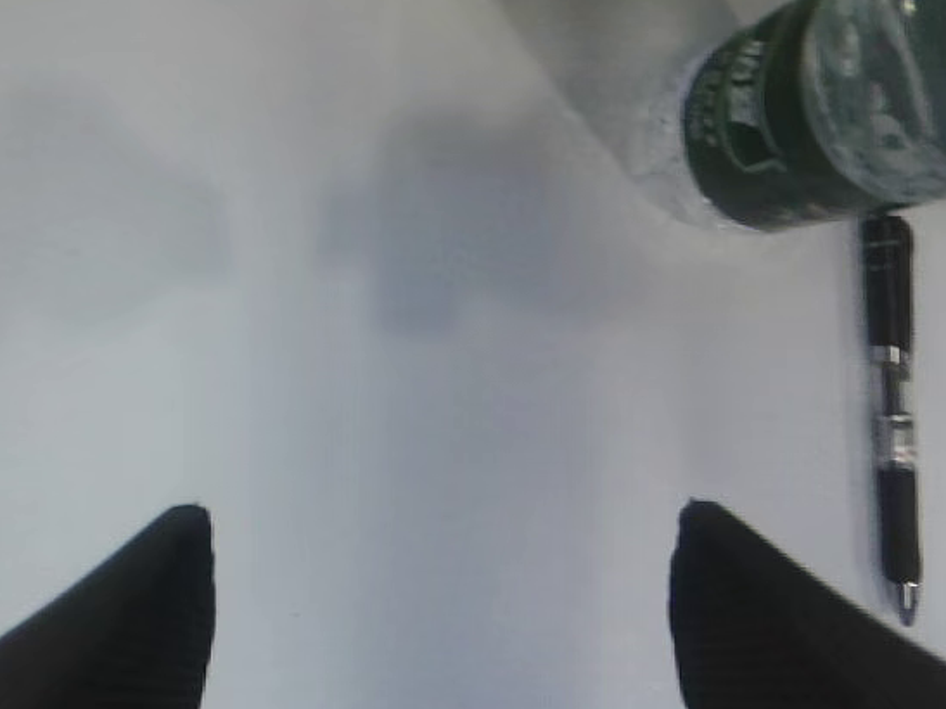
- If the robot must leave behind whichever item appears nearer the top of the photo, which of the bottle at (836, 109) or the dark pen at (886, 234) does it take?
(A) the dark pen
(B) the bottle
- A
- Moving sideways, through which edge could the bottle at (836, 109) leave the frame after the shorter trip: right or left?
(A) left
(B) right
- B
